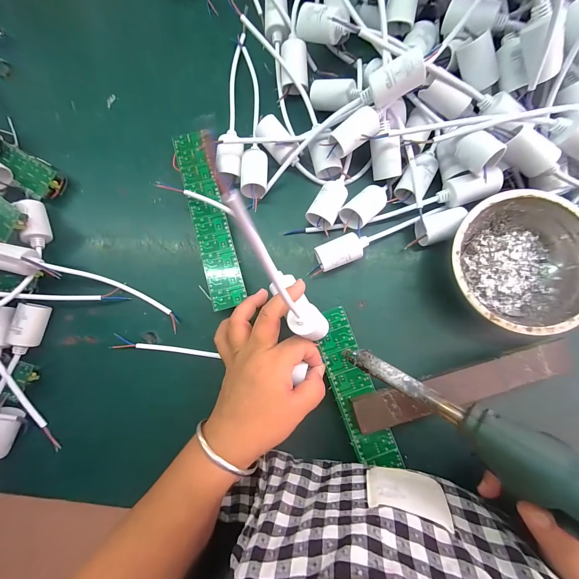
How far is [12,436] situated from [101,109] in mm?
386

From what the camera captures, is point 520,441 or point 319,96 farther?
point 319,96

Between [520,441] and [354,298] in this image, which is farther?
[354,298]

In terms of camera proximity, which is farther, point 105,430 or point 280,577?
point 105,430

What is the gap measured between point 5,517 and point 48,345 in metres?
1.710

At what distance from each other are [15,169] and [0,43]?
18.7 cm

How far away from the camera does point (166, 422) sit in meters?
0.353

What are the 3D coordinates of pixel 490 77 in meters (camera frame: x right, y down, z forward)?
(0.189, -0.200, 0.258)

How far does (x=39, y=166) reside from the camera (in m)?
0.312

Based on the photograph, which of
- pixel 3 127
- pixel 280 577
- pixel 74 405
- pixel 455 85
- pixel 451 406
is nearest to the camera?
pixel 280 577

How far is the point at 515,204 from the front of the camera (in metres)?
0.260

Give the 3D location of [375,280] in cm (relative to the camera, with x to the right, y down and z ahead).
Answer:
(9.1, -1.0, 29.0)

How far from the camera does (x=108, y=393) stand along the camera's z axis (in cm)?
31.4

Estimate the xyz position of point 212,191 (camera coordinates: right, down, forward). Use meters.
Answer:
(-0.084, -0.107, 0.299)

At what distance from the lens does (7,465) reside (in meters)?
0.289

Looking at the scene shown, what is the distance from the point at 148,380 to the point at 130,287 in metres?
0.125

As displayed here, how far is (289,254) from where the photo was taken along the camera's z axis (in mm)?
299

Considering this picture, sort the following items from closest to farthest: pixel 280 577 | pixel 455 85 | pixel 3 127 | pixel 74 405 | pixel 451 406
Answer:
pixel 280 577
pixel 451 406
pixel 455 85
pixel 74 405
pixel 3 127

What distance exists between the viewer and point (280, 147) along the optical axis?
288 millimetres

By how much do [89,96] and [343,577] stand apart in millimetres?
526

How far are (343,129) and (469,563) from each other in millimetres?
335

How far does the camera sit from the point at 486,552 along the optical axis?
0.578ft

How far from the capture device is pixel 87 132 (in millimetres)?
336
